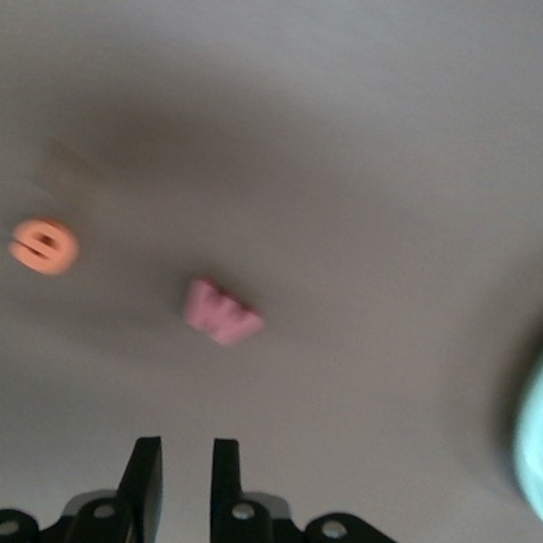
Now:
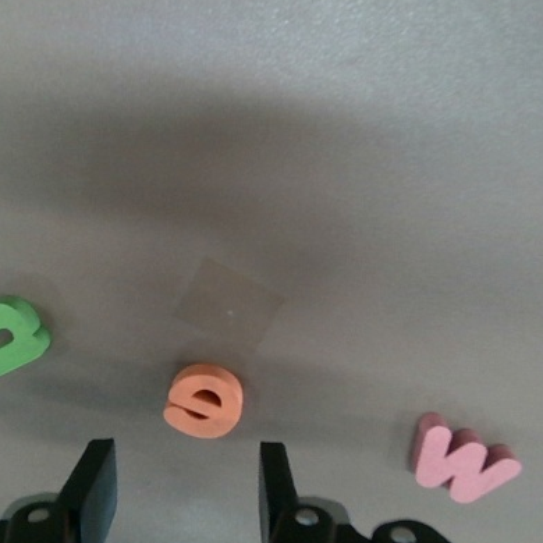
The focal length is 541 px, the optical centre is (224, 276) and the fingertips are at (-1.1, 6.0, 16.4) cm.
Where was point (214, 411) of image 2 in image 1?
[50, 252]
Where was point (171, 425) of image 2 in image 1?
[17, 257]
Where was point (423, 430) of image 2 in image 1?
[195, 286]
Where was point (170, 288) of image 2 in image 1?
[27, 160]
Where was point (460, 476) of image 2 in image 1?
[220, 324]
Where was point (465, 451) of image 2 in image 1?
[225, 306]
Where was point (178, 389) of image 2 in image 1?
[25, 232]
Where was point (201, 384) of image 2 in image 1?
[42, 231]
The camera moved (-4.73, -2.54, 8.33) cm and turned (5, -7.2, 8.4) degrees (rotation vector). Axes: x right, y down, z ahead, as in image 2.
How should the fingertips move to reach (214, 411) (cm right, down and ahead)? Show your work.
Match in image 1: (50, 252)
Lens distortion: small
Corrected for the turn = (50, 252) rotated by (-5, 7.2, -8.4) degrees = (124, 319)
Disparity in y = 319 − 411 = -92 px
Pixels from centre = 319 − 276 = 43 px
Depth = (focal length × move down − pixels from centre × move ahead) / disparity = (541 × (-2.54) − 43 × 8.33) / (-92) = (-1374.14 − 358.19) / (-92) = -1732.33 / (-92) = 18.8 cm
Right of the camera = (x − centre x) × depth / focal length = (214 − 224) × 18.8 / 541 = -0.3 cm
Down from the camera = (y − centre y) × depth / focal length = (411 − 276) × 18.8 / 541 = 4.7 cm
Offset = (right, down, depth) − fingertips = (-0.3, 4.7, 18.8) − (-1.1, 6.0, 16.4) = (0.8, -1.3, 2.4) cm
Between the fingers? no
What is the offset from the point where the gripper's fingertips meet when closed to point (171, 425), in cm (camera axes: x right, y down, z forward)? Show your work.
Match in image 1: (17, 257)
Lens distortion: small
Corrected for the turn = (17, 257) rotated by (-5, 7.2, -8.4) degrees = (94, 328)
Disparity in y = 328 − 425 = -97 px
Pixels from centre = 328 − 276 = 52 px
Depth = (focal length × move down − pixels from centre × move ahead) / disparity = (541 × (-2.54) − 52 × 8.33) / (-97) = (-1374.14 − 433.16) / (-97) = -1807.3 / (-97) = 18.6 cm
Right of the camera = (x − centre x) × depth / focal length = (171 − 224) × 18.6 / 541 = -1.8 cm
Down from the camera = (y − centre y) × depth / focal length = (425 − 276) × 18.6 / 541 = 5.1 cm
Offset = (right, down, depth) − fingertips = (-1.8, 5.1, 18.6) − (-1.1, 6.0, 16.4) = (-0.7, -0.9, 2.2) cm
Between the fingers? no
